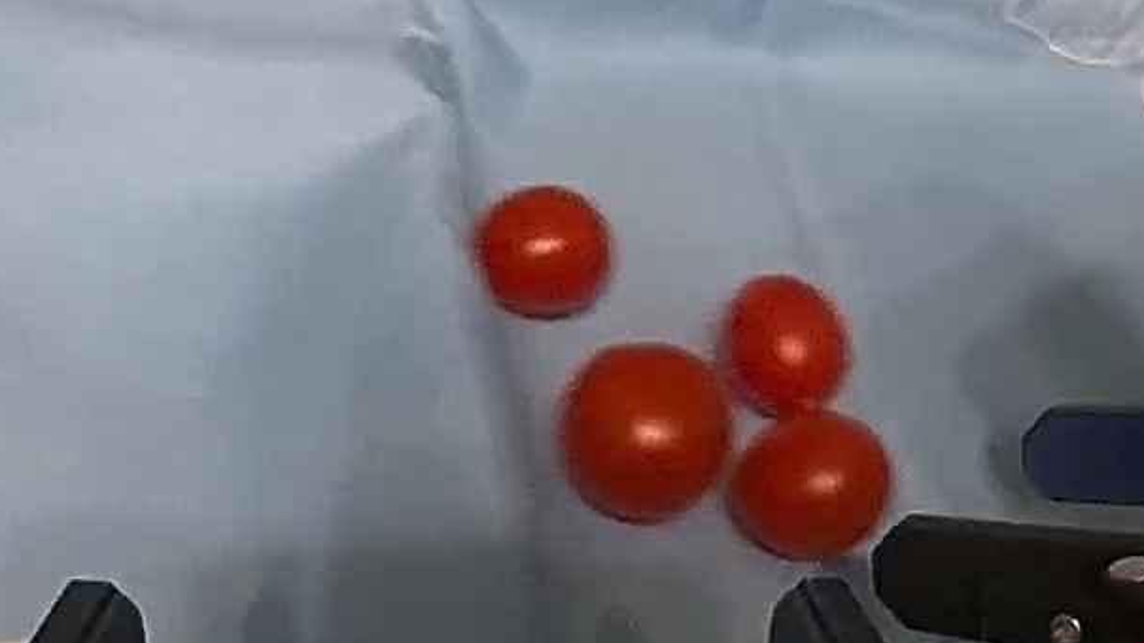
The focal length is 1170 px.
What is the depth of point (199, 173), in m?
0.236
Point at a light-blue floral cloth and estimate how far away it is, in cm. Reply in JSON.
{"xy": [137, 59], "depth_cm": 24.4}
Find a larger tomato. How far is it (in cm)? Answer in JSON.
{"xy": [647, 432], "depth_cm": 19.7}
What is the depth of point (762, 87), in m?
0.312
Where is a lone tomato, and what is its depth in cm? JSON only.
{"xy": [543, 252], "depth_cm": 23.2}
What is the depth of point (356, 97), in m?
0.236
